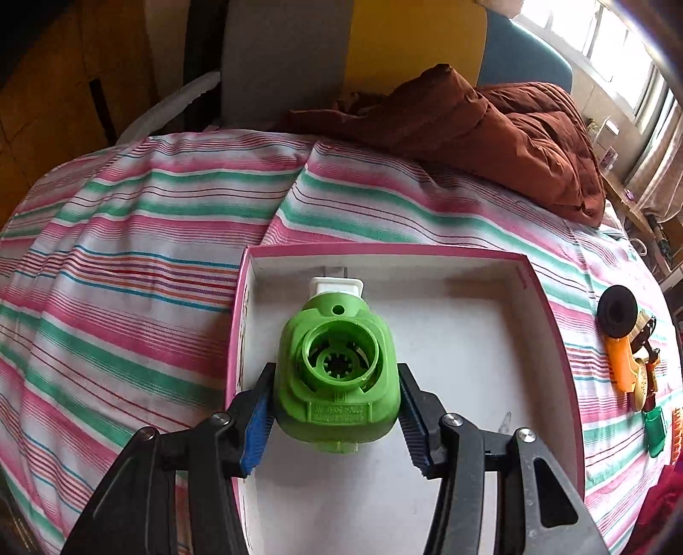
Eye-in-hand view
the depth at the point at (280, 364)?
about 0.098 m

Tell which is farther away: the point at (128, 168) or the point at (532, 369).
the point at (128, 168)

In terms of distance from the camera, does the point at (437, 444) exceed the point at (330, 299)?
nope

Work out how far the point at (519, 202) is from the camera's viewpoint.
about 0.241 m

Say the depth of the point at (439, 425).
about 0.074 m

